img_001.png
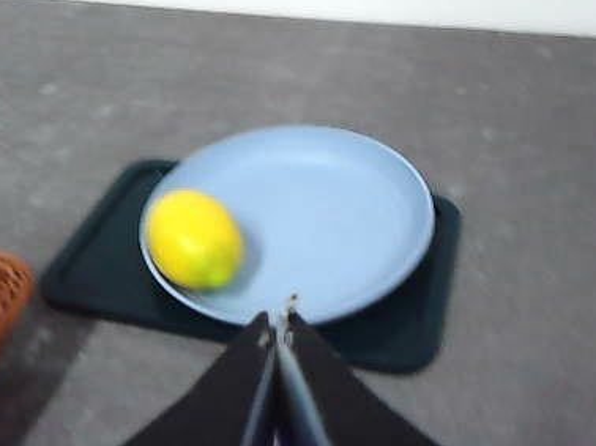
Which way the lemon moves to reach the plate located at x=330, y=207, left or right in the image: right.
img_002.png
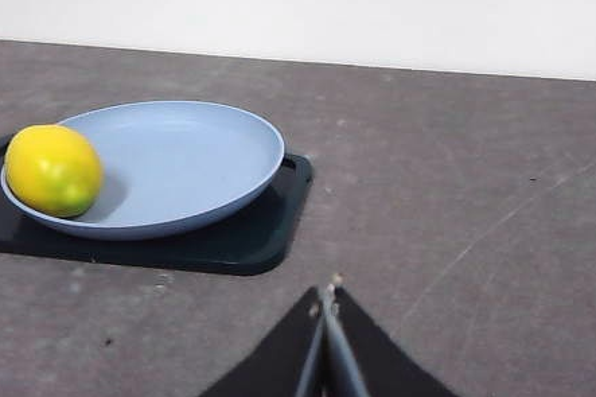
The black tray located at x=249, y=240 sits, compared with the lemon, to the right in the photo.
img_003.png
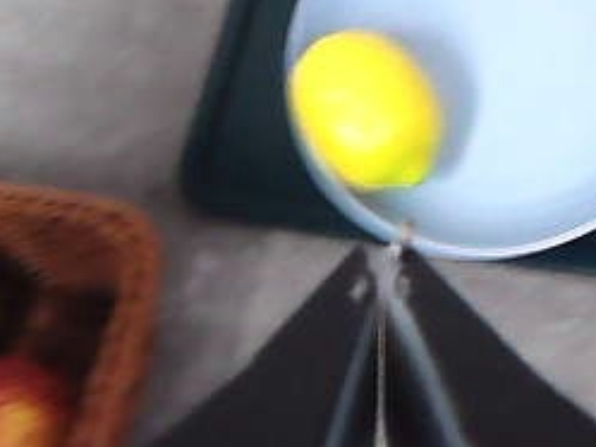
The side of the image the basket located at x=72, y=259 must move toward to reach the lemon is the right.
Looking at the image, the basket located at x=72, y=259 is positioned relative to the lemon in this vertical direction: down.
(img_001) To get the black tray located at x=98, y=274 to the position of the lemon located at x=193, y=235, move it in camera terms 7 cm right, 3 cm up and 5 cm back.
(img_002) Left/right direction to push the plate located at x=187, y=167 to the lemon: left.
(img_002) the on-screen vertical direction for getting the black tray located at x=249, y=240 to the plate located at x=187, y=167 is up
